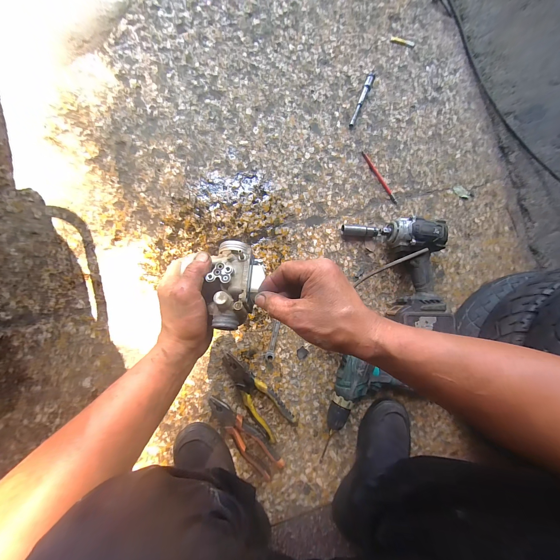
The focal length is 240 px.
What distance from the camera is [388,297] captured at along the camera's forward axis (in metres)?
0.533

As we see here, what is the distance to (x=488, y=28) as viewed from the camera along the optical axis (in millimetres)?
572

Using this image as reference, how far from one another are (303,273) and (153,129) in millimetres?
527

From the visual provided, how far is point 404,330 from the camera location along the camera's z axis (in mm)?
212

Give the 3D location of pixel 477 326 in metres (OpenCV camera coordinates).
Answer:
(0.385, 0.090, 0.465)

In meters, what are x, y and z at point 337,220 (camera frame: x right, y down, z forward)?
(0.131, -0.134, 0.541)

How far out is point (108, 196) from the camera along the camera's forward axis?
502 mm

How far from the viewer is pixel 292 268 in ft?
0.776

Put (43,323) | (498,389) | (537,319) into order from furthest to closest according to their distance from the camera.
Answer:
(43,323)
(537,319)
(498,389)

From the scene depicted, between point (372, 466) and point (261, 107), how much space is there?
0.768m

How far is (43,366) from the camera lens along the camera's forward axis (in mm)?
468

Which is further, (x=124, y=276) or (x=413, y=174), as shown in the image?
(x=413, y=174)

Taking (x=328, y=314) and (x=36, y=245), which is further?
(x=36, y=245)

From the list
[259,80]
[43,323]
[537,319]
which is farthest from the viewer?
[259,80]

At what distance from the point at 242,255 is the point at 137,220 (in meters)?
0.348

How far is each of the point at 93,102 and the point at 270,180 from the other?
0.411m

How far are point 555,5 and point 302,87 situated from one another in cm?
58.0

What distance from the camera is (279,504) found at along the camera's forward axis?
47.6 centimetres

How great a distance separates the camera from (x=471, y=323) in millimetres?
474

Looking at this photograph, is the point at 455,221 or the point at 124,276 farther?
the point at 455,221

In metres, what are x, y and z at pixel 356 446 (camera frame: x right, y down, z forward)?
(0.160, 0.347, 0.496)

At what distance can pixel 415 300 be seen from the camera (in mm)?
469

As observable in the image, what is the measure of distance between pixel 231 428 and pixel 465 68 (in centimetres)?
99.2
